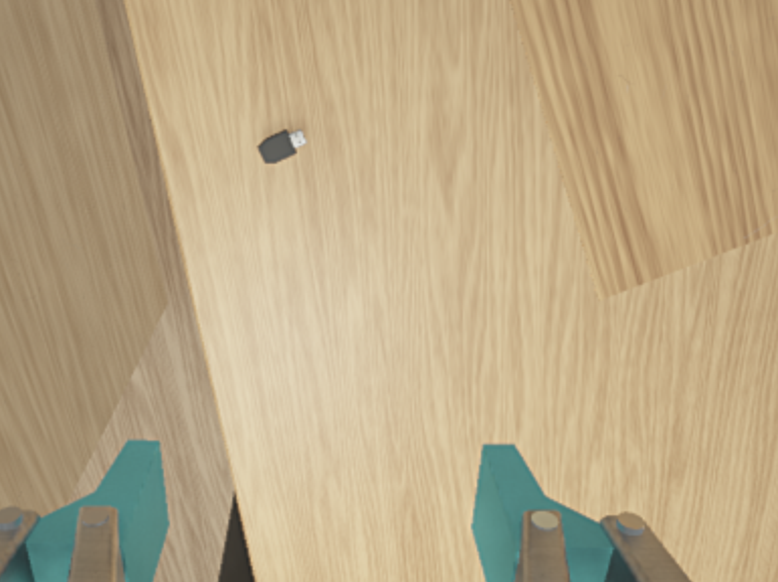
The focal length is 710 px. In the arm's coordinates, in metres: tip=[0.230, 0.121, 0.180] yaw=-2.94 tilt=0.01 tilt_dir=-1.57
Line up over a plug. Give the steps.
Plug: pixel (279, 146)
Going straight down, the gripper lands at: (322, 185)
Gap right in the picture ≈ -0.023 m
Gap up in the picture ≈ 0.022 m
Picture right, in the arm's axes = (cos(yaw), sin(yaw)) = (cos(-2.94), sin(-2.94)) = (-0.980, -0.200)
Picture up, in the arm's axes = (-sin(yaw), cos(yaw)) = (0.200, -0.980)
Move = gap right × picture right + gap up × picture up = -0.023 × (-0.980, -0.200) + 0.022 × (0.200, -0.980) = (0.027, -0.017) m
New position = tip + move = (0.230, 0.121) + (0.027, -0.017) = (0.257, 0.104) m
Length of the move = √(0.027² + (-0.017)²) = 0.032 m
Lined up to begin with (within 0.02 m)? 0.032 ≥ 0.02, so no
